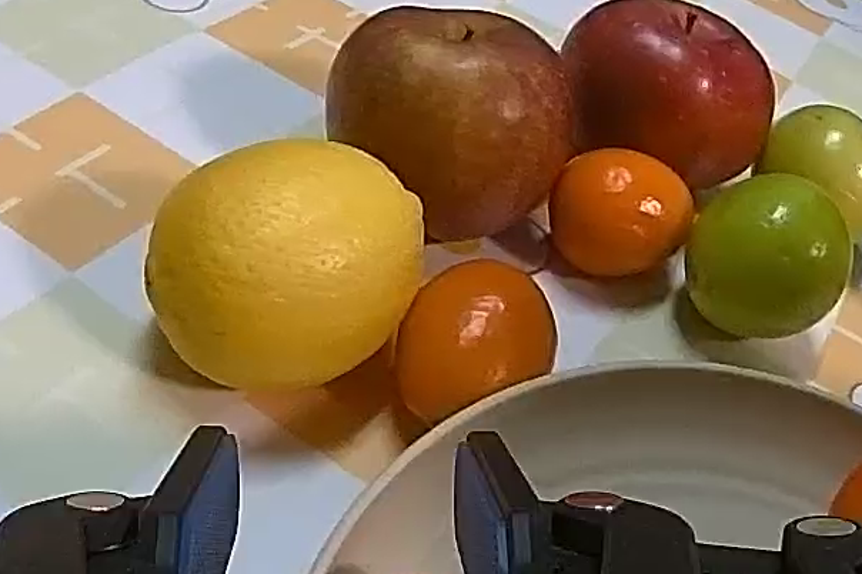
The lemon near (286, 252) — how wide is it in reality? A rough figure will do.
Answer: That'd be about 60 mm.
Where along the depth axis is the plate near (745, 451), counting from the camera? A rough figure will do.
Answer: Estimated at 240 mm.
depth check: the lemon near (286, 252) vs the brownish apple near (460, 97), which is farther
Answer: The brownish apple is the more distant one.
